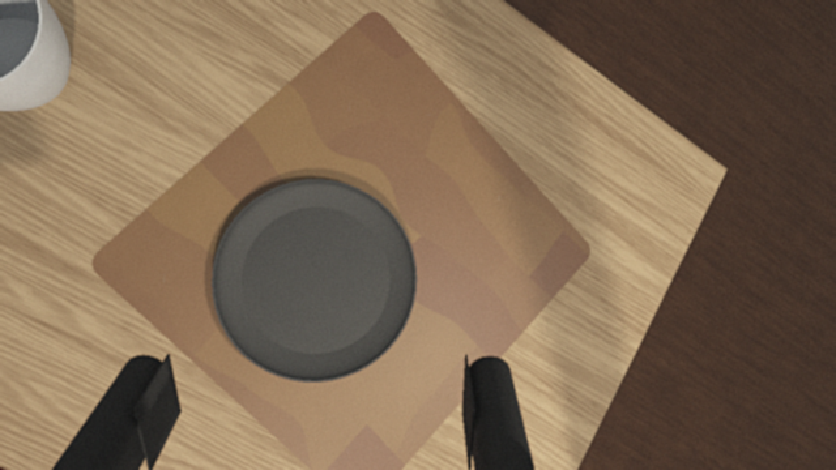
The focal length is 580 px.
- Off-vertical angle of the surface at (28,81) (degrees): 2
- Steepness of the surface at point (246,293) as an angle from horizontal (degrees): 3
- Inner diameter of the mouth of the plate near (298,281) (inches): 6
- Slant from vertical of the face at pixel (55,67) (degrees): 5
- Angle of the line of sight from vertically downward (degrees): 15
